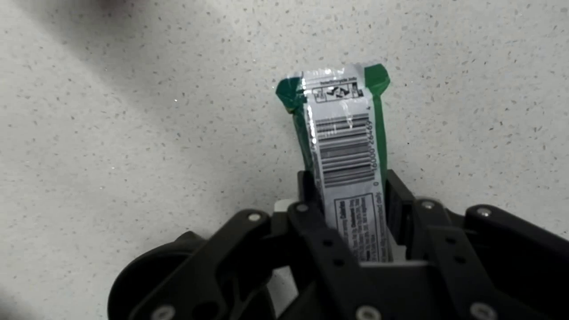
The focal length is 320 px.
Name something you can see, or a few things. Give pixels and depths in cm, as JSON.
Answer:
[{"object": "bowl", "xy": [142, 270], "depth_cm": 21.8}, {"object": "packet", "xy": [344, 142], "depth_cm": 14.9}]

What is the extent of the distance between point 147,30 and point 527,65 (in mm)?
265

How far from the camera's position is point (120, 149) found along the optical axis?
0.26 meters

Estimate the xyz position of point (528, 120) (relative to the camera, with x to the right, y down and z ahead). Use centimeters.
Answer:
(17.0, -2.6, 22.9)

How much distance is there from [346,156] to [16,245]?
12.81 inches

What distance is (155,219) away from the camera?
279mm

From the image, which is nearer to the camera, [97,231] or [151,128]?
[151,128]

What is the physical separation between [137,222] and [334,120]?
21.5 cm

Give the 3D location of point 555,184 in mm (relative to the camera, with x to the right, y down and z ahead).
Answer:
(198, 21, 240)

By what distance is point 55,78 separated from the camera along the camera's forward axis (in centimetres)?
25.0

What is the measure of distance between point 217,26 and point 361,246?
17.6 cm

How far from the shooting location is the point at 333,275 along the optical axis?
81 millimetres

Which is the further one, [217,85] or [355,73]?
[217,85]

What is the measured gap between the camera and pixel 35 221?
0.29 meters

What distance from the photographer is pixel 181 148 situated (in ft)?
0.85

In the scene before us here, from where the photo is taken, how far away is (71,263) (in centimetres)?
30.0

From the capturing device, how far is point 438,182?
9.77 inches

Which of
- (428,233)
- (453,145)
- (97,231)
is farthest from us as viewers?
(97,231)
